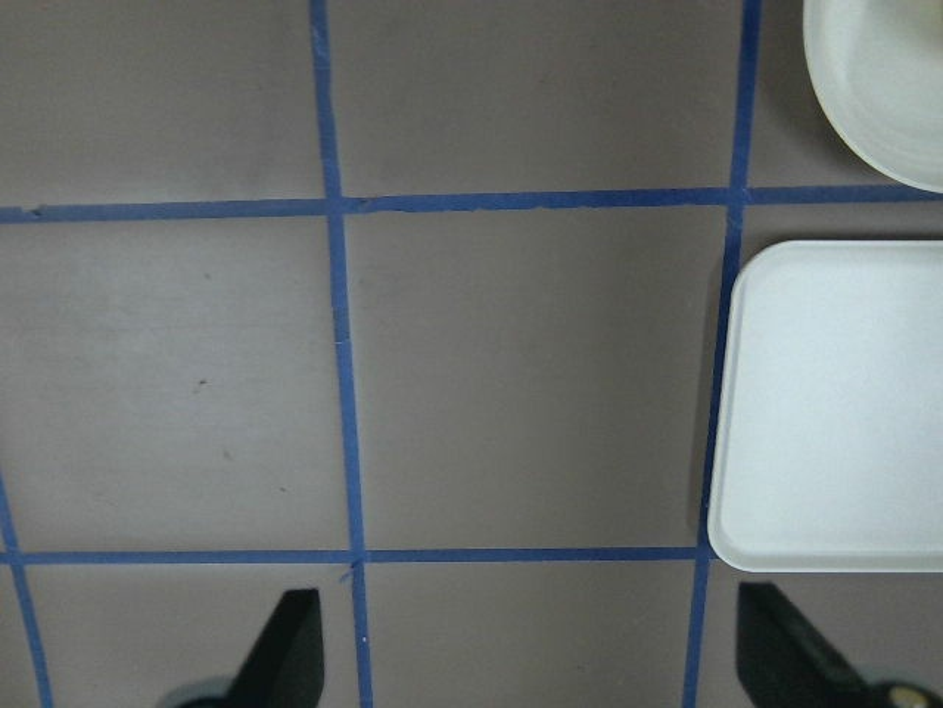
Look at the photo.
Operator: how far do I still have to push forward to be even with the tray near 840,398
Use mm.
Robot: ~279 mm
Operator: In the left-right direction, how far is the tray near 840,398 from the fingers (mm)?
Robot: right: 221 mm
